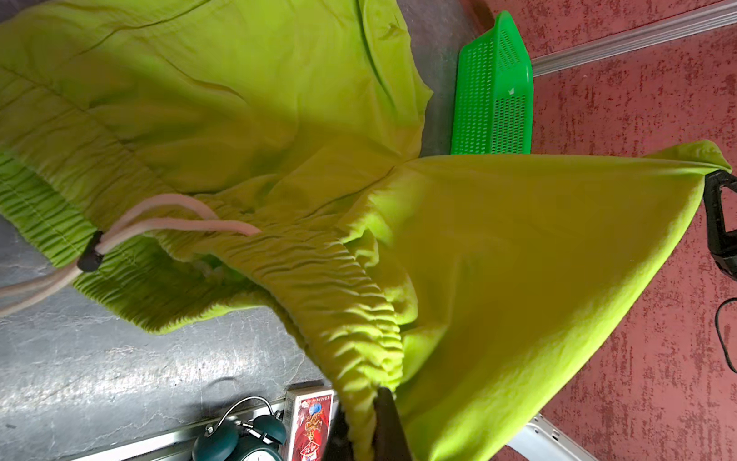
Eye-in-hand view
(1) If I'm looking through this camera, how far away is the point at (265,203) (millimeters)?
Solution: The point at (265,203) sits about 270 millimeters away.
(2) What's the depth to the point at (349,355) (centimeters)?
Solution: 8.4 centimeters or so.
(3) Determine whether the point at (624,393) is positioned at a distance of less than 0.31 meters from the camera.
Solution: Nope.
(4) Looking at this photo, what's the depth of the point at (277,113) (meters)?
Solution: I'd estimate 0.314 meters.
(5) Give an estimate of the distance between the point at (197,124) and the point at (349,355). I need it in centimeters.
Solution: 24.5 centimeters or so.
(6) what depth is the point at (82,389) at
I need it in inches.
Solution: The point at (82,389) sits about 8.5 inches away.
